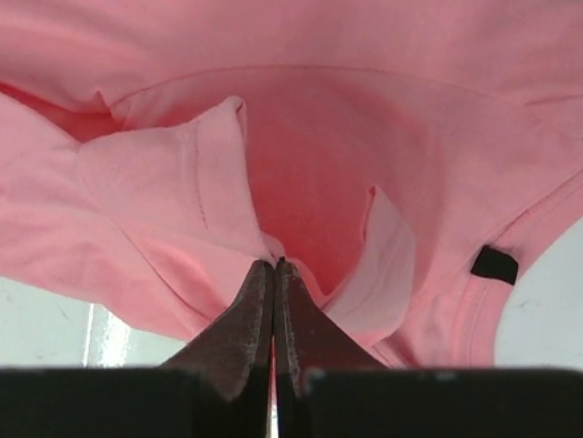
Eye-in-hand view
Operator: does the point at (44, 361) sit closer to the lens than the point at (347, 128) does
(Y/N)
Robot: N
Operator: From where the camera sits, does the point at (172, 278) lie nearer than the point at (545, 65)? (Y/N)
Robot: N
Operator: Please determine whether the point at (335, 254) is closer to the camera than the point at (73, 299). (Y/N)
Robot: Y
